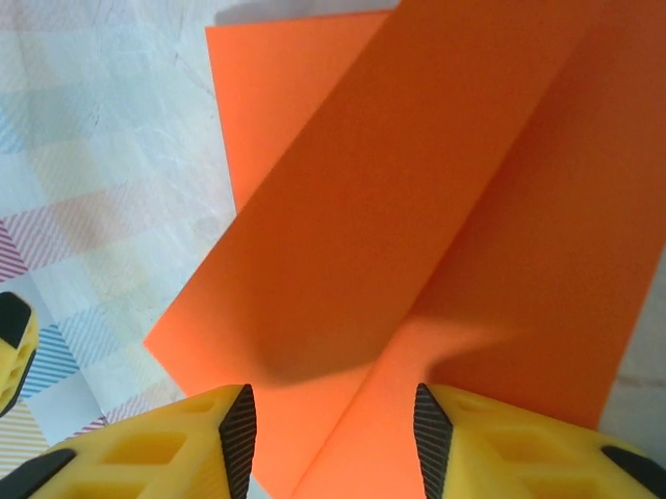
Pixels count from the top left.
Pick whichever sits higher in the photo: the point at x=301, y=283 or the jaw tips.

The point at x=301, y=283.

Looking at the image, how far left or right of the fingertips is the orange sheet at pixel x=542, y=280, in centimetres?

3.3 centimetres right.

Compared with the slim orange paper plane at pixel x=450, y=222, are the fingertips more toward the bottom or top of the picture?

Bottom.

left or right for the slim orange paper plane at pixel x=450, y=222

Right.

